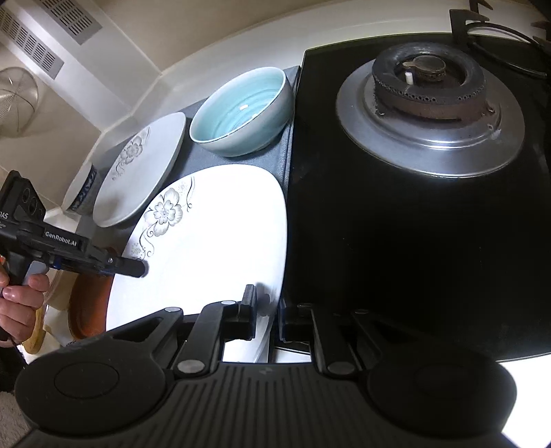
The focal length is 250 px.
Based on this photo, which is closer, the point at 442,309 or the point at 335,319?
the point at 335,319

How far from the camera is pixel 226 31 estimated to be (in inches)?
15.33

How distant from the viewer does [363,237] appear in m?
0.169

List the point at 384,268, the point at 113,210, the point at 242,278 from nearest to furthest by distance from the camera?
the point at 384,268
the point at 242,278
the point at 113,210

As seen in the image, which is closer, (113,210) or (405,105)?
(405,105)

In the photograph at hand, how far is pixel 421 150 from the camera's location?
0.544ft

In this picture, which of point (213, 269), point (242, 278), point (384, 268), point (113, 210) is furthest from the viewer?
point (113, 210)

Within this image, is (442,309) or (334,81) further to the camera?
(334,81)

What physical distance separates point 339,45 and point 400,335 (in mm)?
386

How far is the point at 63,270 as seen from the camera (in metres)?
0.321

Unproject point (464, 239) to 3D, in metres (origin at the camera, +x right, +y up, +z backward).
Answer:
(0.130, -0.005, -0.132)

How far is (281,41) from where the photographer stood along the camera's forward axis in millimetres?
382

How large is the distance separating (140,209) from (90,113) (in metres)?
0.399

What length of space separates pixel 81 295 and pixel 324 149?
0.388 meters

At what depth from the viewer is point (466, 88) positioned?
13.1 cm

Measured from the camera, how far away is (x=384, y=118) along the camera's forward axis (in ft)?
0.623

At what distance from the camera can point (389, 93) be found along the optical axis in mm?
174

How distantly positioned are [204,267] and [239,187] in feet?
0.231

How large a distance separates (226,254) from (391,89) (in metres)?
0.189

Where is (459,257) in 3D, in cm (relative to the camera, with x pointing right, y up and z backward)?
(12.3, -1.6, -13.0)

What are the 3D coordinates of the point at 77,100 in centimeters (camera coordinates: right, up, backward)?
(-43.8, 30.5, -41.4)

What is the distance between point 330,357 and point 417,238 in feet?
0.410

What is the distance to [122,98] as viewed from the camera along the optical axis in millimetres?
429
